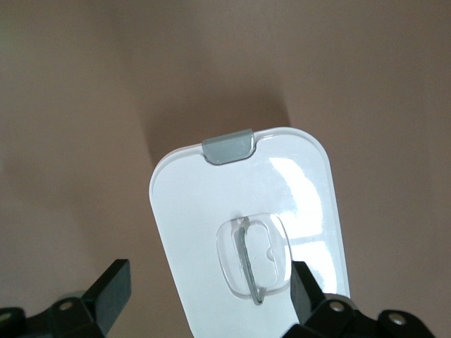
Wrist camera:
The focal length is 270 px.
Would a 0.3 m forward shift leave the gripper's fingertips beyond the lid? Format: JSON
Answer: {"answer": true}
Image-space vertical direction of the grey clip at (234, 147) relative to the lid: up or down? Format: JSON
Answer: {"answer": "up"}
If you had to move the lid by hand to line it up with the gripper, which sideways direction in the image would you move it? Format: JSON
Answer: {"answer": "left"}
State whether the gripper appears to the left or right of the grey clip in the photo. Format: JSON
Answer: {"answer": "left"}
